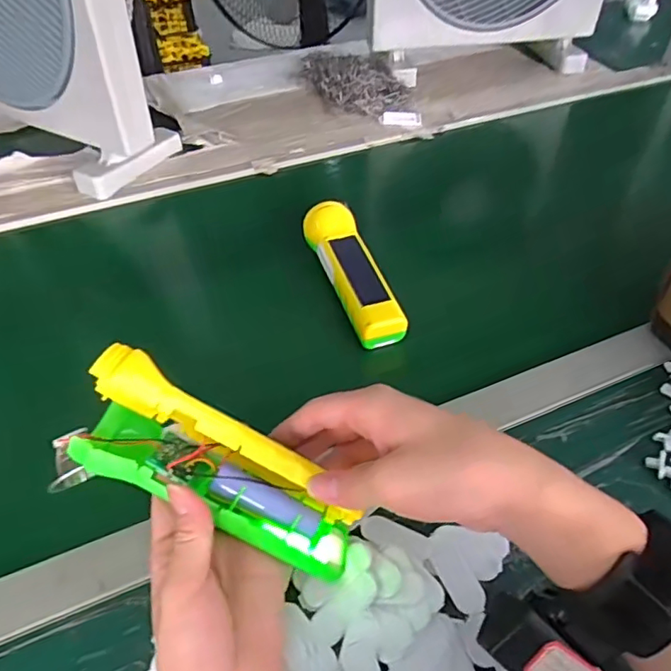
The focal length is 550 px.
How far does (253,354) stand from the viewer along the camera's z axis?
81.9cm

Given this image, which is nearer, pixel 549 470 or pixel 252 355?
pixel 549 470

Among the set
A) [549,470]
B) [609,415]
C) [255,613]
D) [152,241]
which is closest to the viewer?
[549,470]

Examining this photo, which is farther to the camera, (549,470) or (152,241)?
(152,241)

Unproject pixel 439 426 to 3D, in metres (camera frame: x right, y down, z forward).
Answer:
(0.050, 0.043, 0.261)

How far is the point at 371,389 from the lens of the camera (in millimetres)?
293

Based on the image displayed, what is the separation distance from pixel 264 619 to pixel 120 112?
20.75 inches

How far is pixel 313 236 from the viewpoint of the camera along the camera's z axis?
54.7cm

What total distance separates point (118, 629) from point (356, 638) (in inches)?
5.59

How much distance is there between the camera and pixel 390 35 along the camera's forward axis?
2.723 feet

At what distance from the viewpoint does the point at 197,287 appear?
30.99 inches

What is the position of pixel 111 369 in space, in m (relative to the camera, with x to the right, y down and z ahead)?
(-0.116, 0.018, 0.282)

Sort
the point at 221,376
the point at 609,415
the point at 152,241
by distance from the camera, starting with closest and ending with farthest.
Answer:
1. the point at 609,415
2. the point at 152,241
3. the point at 221,376

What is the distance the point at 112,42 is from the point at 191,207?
0.216m

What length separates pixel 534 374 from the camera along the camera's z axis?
482 mm

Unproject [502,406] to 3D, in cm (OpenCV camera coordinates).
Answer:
(15.5, 6.6, 50.8)

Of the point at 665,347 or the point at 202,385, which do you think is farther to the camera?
the point at 202,385

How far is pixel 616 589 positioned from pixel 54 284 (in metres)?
0.906

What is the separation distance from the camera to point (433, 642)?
0.315m

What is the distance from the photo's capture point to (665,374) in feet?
1.501

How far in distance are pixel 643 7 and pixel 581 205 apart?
1.255 ft

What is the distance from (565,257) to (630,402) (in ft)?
3.079

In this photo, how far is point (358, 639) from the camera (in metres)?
0.315
